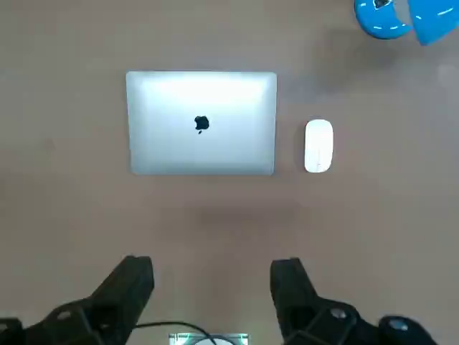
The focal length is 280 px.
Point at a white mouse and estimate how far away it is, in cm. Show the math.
Pixel: (319, 129)
Edges: (318, 172), (319, 119)
Apparent size = sqrt((319 - 318)^2 + (172 - 119)^2) = 53 px
True size ≈ 11.0 cm
Distance from the camera = focal length * true size / apparent size = 280 * 11.0 / 53 = 58.1 cm
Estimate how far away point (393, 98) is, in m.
0.577
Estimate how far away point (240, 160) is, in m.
0.593
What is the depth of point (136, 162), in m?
0.595
